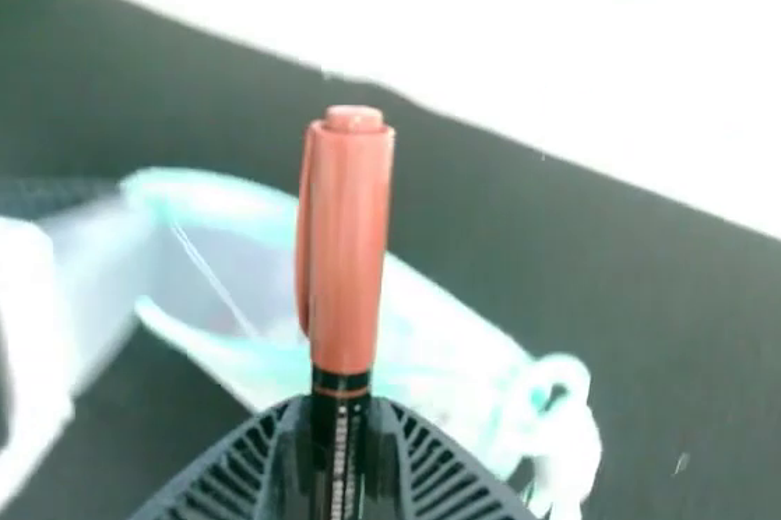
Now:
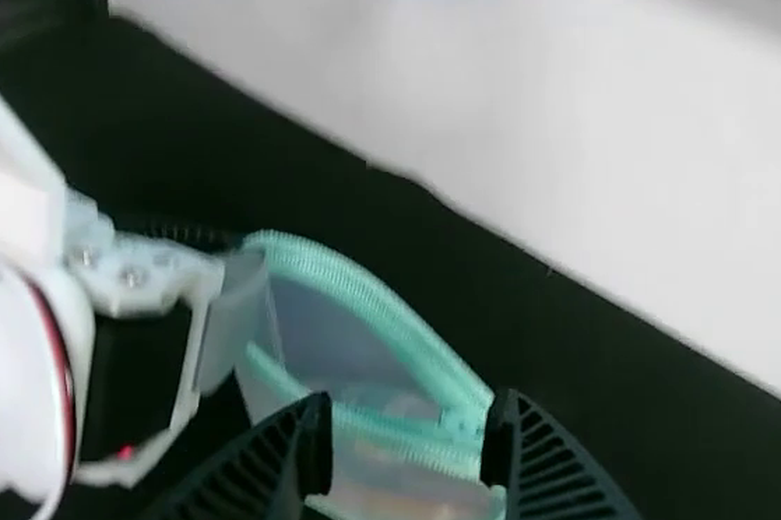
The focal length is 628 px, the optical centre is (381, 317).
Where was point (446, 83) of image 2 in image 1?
out of view
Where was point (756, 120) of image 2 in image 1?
out of view
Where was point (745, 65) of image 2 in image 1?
out of view
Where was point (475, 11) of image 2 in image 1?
out of view
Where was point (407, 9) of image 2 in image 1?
out of view
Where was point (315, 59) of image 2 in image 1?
out of view
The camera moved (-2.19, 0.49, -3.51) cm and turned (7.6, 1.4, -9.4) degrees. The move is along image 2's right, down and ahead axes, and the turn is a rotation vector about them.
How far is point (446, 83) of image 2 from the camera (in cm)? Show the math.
In image 1: out of view, so can't triangulate
Depth ≈ 43.2 cm
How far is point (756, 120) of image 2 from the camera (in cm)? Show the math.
In image 1: out of view, so can't triangulate
Depth ≈ 32.2 cm
